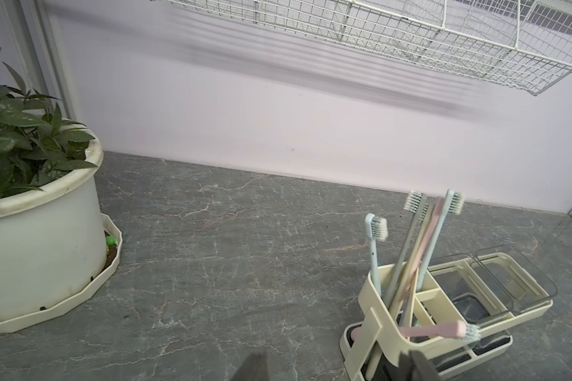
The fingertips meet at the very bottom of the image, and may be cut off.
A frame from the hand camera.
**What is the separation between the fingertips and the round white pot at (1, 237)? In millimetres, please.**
Roughly 292 millimetres

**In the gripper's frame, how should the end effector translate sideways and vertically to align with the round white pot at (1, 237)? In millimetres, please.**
Left 259 millimetres; down 36 millimetres

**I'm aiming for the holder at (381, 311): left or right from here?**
Right

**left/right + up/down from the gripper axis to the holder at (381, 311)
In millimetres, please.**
Right 47 millimetres; down 108 millimetres

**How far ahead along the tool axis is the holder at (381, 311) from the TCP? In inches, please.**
Roughly 5.1 inches

